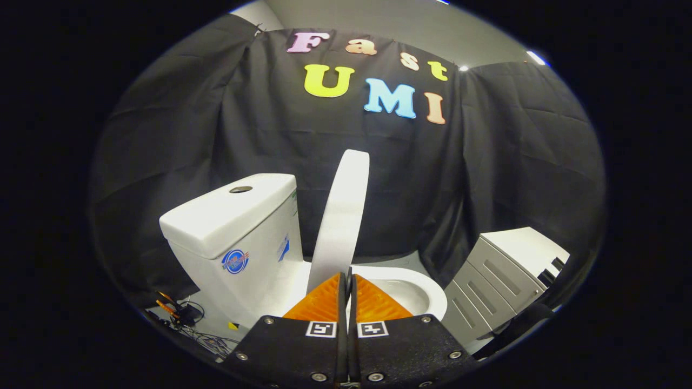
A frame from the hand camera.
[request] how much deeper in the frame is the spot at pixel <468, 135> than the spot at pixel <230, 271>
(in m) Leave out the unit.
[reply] 0.789
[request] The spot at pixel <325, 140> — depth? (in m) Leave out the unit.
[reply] 0.933
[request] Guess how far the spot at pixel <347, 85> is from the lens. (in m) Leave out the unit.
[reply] 0.870
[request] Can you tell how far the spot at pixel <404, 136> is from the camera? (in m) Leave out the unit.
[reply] 1.011
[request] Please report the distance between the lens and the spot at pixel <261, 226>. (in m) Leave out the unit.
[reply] 0.251
